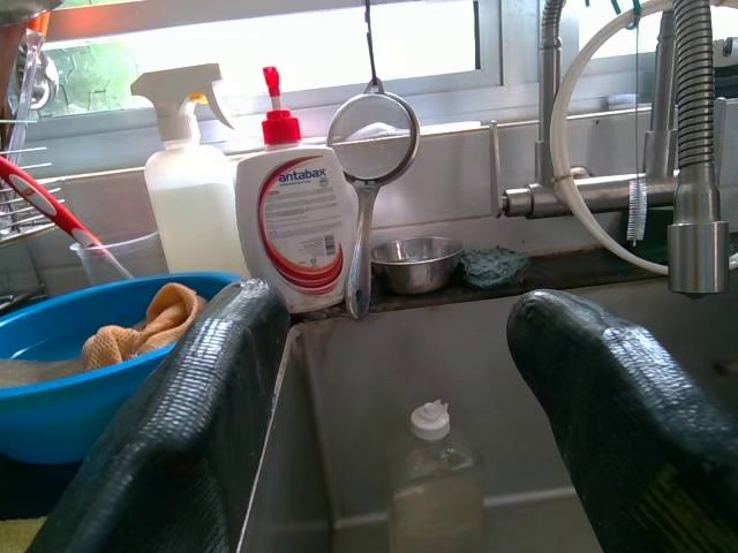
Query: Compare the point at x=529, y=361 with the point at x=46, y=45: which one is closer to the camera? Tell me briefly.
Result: Going with the point at x=529, y=361.
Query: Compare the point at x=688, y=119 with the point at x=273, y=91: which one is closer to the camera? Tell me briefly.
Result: Going with the point at x=688, y=119.
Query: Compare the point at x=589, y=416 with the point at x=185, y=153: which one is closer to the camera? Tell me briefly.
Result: Going with the point at x=589, y=416.
